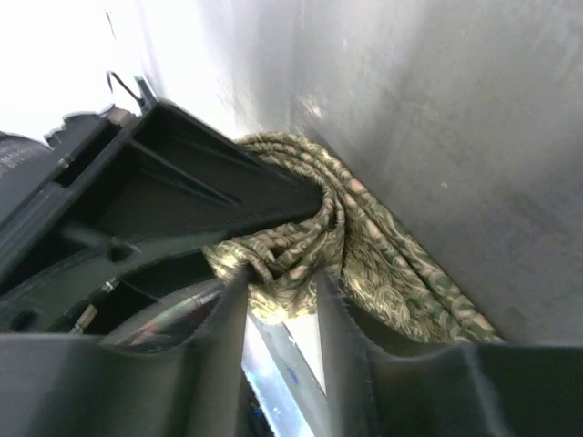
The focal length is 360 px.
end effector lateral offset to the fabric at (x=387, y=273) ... 3.8 cm to the right
